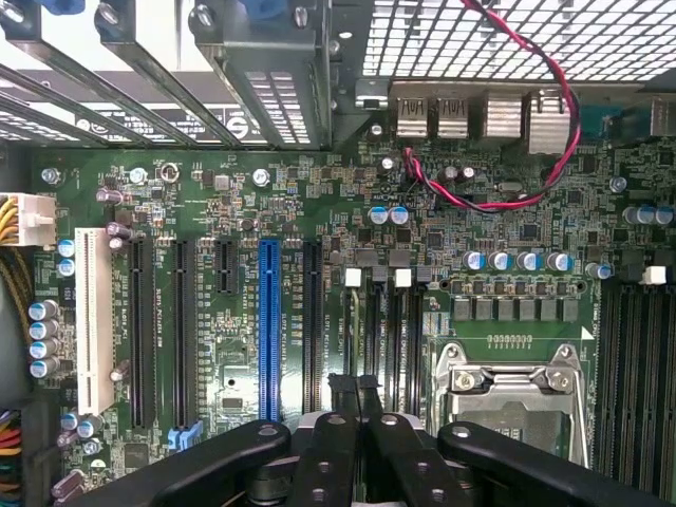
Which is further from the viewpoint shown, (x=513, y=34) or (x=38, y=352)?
(x=38, y=352)

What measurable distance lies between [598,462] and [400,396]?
0.104 metres

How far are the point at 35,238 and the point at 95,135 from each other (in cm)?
5.5

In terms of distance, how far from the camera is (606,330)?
0.200m

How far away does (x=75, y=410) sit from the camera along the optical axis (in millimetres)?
200

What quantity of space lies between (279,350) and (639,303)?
0.176 meters

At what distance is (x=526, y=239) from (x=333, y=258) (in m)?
0.094

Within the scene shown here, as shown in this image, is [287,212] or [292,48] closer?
[292,48]

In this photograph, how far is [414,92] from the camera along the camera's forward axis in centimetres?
17.0

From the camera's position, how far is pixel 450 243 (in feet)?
0.657

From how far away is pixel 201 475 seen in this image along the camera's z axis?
82mm

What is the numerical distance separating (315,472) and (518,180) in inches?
6.60

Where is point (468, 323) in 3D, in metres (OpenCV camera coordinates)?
(0.064, 0.032, 0.203)

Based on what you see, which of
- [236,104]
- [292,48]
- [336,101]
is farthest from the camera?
[336,101]

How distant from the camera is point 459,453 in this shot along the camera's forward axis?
96 millimetres

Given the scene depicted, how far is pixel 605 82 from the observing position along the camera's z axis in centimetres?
16.2

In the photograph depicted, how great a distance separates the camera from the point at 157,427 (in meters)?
0.204

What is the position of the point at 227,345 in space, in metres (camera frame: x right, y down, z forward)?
(-0.053, 0.043, 0.202)

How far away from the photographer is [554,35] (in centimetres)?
12.4

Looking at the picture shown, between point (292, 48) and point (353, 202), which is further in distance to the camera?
point (353, 202)

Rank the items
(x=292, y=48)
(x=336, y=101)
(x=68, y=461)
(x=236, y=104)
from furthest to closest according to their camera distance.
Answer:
(x=68, y=461)
(x=336, y=101)
(x=236, y=104)
(x=292, y=48)

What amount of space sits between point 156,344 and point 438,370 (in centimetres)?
13.8

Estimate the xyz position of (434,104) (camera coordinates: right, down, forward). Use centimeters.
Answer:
(4.3, -6.8, 18.2)
